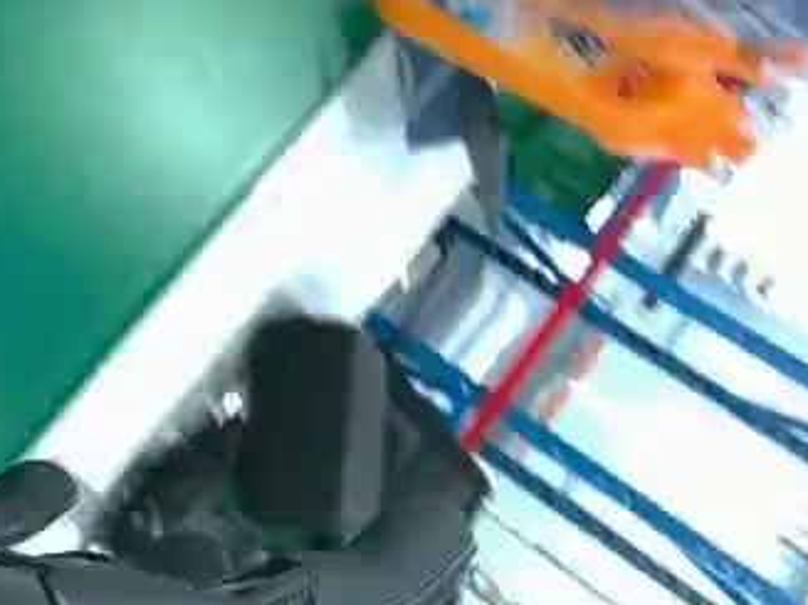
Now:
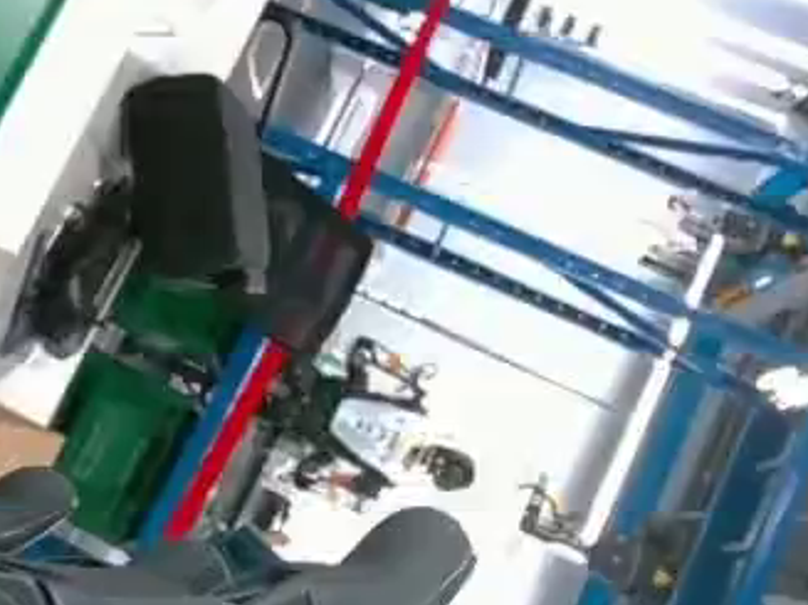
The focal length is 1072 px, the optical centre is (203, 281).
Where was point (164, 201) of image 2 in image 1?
[273, 441]
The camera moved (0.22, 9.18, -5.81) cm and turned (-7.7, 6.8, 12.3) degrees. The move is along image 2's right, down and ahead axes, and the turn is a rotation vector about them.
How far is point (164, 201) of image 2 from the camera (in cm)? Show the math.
Same point in image 1: (273, 441)
Lens distortion: small
Corrected for the turn = (273, 441) rotated by (7.7, -6.8, -12.3) degrees = (163, 292)
Shift in y = 292 - 201 = 91 px
Pixels from centre = 292 - 281 = 11 px
Depth = (focal length × move down - pixels from centre × move ahead) / shift = (1072 × 9.18 - 11 × (-5.81)) / 91 = (9840.96 - (-63.91)) / 91 = 9904.87 / 91 = 108.8 cm
